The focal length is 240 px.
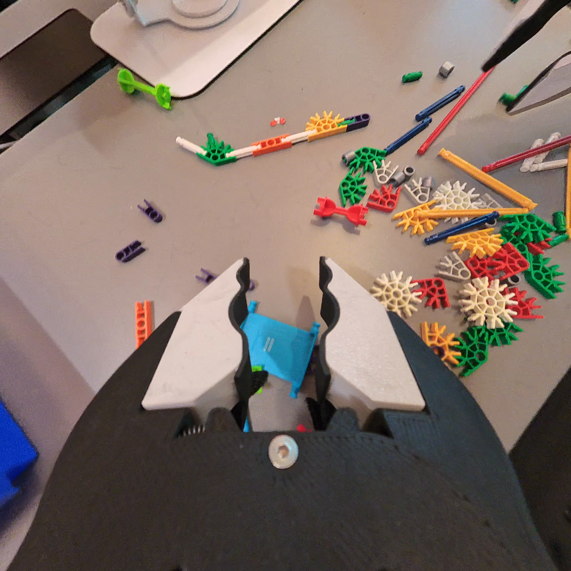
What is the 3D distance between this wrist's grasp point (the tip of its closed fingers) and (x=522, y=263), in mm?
180

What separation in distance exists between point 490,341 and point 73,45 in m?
0.51

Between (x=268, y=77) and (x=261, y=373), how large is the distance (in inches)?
11.37

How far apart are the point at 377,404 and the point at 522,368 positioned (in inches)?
7.51

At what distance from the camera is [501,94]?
0.23 m

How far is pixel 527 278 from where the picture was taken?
0.19 metres

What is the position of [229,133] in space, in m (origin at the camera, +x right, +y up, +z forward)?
(-0.055, 0.148, 0.235)

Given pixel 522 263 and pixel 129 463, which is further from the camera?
pixel 522 263

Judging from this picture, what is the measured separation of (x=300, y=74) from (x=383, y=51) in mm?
89

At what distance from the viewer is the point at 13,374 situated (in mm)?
193

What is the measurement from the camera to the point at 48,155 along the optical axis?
9.41 inches

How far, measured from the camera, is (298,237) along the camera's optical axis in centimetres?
20.8

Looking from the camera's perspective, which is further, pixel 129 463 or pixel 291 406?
pixel 291 406

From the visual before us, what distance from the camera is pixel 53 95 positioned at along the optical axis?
0.26 meters

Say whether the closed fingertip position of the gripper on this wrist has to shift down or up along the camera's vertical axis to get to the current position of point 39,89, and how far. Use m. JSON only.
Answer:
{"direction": "up", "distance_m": 0.195}

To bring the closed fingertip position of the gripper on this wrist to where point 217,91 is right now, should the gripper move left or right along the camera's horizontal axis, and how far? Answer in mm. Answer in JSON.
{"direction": "left", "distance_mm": 70}

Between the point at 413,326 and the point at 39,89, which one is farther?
the point at 39,89

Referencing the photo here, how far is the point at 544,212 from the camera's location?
0.20m

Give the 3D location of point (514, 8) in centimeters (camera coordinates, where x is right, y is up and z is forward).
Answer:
(23.9, 28.9, 25.0)

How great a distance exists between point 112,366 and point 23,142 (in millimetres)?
252

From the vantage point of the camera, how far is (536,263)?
0.618 feet

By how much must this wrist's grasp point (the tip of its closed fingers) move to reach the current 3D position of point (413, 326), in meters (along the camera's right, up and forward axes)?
(0.099, -0.047, 0.034)

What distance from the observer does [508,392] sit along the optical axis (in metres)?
0.17

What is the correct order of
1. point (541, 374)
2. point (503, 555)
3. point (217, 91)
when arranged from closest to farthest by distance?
point (503, 555), point (541, 374), point (217, 91)

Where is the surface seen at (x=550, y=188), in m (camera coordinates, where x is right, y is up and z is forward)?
(0.226, 0.083, 0.204)

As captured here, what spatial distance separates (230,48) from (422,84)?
20.0cm

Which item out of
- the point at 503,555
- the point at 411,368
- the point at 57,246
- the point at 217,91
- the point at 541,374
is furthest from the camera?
the point at 217,91
